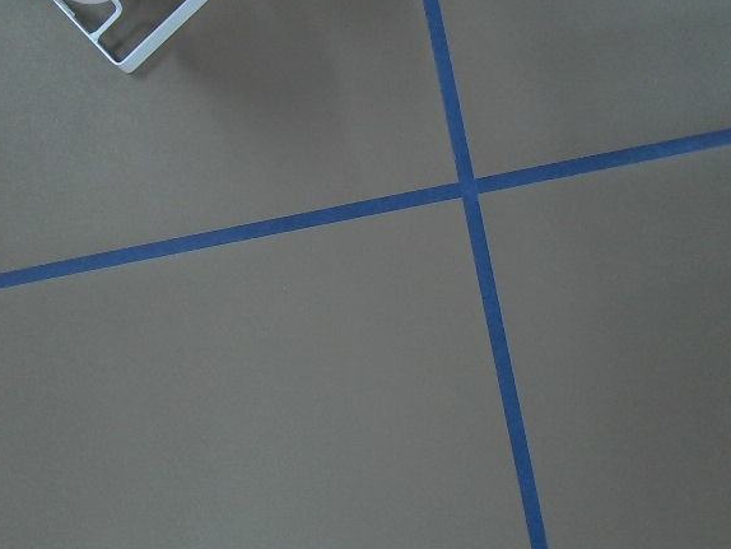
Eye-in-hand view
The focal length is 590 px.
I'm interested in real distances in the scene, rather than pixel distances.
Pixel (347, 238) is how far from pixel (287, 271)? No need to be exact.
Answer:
roughly 4 cm
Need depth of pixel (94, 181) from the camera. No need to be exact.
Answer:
Estimated at 39 cm.
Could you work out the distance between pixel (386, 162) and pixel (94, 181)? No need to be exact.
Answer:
My estimate is 19 cm.
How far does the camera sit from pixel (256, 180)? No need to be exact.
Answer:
About 39 cm.
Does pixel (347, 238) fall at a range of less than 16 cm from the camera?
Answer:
no
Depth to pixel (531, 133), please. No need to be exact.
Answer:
About 37 cm from the camera.
